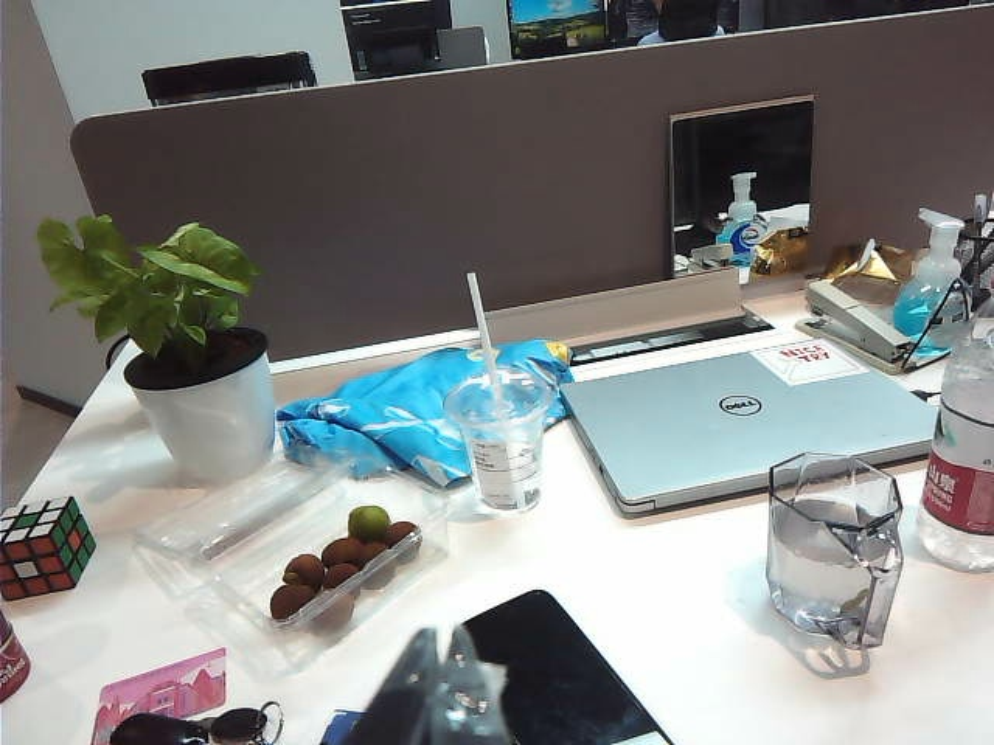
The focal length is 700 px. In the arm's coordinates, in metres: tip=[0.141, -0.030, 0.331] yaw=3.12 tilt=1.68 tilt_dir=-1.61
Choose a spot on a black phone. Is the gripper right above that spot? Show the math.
Black phone: pixel (564, 694)
Where the gripper would land: below the image
Error right in the image ≈ 0.007 m
Error up in the image ≈ 0.262 m
Image right, in the arm's axes = (cos(yaw), sin(yaw)) = (cos(3.12), sin(3.12)) = (-1.000, 0.022)
Image up, in the arm's axes = (-sin(yaw), cos(yaw)) = (-0.022, -1.000)
Move = error right × image right + error up × image up = 0.007 × (-1.000, 0.022) + 0.262 × (-0.022, -1.000) = (-0.013, -0.262) m
Target = tip + move = (0.141, -0.030) + (-0.013, -0.262) = (0.128, -0.292) m
Distance to move = √((-0.013)² + (-0.262)²) = 0.262 m
Lined up (within 0.02 m)? 0.262 ≥ 0.02, so no
